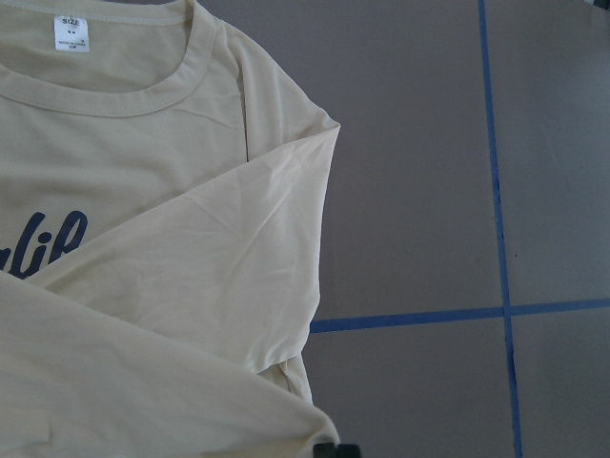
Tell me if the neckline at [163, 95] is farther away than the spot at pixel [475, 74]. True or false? false
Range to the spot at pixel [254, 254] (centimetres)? around 33 cm
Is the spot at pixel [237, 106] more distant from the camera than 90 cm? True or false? false
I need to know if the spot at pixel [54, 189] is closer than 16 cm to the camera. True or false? false
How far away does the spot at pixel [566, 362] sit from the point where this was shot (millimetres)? around 486 mm
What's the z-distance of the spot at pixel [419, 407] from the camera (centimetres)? around 39 cm
